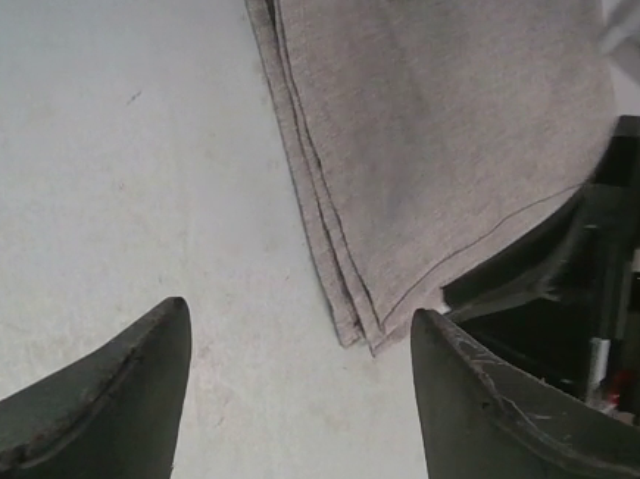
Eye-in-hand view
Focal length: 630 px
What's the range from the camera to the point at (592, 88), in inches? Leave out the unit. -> 18.6
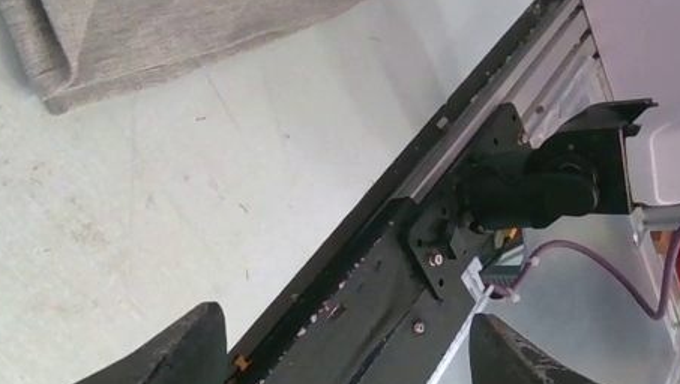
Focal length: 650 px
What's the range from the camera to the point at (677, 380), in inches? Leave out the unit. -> 33.9
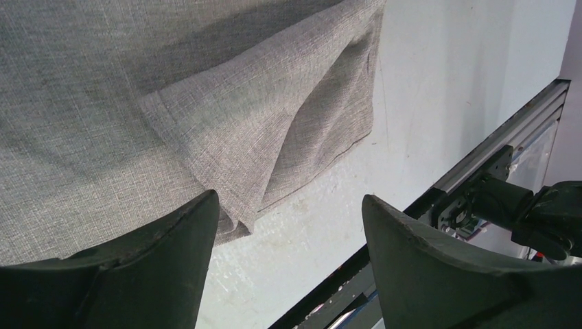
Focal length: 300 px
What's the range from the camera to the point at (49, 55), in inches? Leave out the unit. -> 5.2
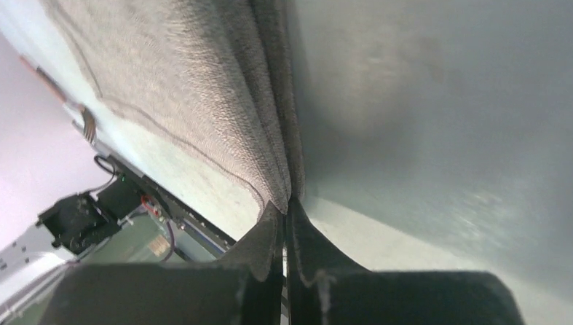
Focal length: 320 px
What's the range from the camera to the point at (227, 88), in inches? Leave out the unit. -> 4.3
